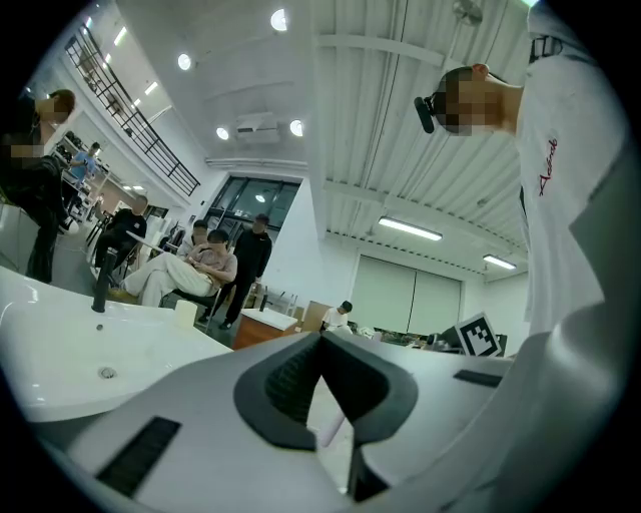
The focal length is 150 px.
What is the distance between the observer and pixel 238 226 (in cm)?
463.1

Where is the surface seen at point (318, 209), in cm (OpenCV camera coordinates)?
(-1.5, -83.6, 277.0)

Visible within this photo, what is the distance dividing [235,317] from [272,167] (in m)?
4.940

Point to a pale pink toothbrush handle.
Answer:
(336, 430)

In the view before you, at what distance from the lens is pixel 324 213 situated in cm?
285.6

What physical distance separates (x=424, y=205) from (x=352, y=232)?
187.0cm

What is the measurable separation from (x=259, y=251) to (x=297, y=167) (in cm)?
390.3

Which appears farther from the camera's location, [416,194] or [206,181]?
[206,181]

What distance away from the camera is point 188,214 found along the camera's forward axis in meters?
4.431

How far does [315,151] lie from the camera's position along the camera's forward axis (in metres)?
1.600

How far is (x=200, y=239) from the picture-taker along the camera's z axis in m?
1.580

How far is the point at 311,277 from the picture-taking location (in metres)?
3.733

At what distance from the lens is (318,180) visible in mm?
2059

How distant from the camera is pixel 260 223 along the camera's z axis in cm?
184.5

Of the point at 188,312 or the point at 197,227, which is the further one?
the point at 197,227

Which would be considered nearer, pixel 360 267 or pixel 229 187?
pixel 360 267

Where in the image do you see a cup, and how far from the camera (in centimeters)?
(184,313), 43.6 centimeters

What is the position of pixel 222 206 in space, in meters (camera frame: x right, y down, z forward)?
(-3.632, -1.782, 4.970)

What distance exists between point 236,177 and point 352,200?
17.436 ft
